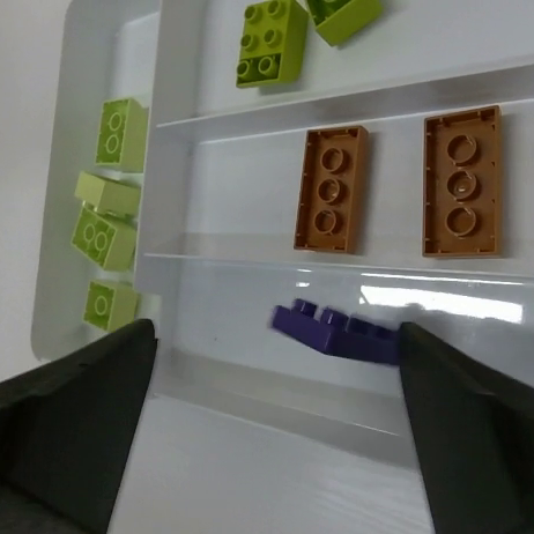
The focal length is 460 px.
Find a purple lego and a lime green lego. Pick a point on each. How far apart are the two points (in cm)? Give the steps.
Purple lego: pixel (368, 340), depth ~ 17.4 cm
Lime green lego: pixel (275, 28), depth ~ 24.8 cm
Difference in the image plane ~ 16.5 cm
Depth difference = 24.8 - 17.4 = 7.4 cm
Total distance = sqrt(difference in the image plane**2 + depth difference**2) = sqrt(16.5**2 + 7.4**2) = 18.1 cm
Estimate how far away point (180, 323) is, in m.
0.298
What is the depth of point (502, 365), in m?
0.193
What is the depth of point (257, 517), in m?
0.259
